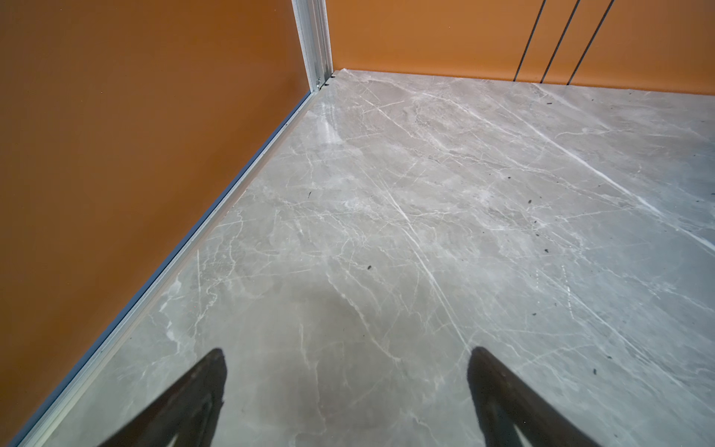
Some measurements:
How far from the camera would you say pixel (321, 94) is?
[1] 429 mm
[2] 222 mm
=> [1]
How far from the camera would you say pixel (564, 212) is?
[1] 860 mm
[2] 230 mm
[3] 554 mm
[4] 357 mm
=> [2]
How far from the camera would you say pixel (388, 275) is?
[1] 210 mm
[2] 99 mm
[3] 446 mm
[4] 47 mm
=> [1]
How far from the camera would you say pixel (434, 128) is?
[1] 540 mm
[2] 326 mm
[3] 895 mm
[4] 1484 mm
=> [2]
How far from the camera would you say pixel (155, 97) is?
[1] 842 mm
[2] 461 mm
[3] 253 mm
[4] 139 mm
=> [3]
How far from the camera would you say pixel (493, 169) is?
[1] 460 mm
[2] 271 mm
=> [2]
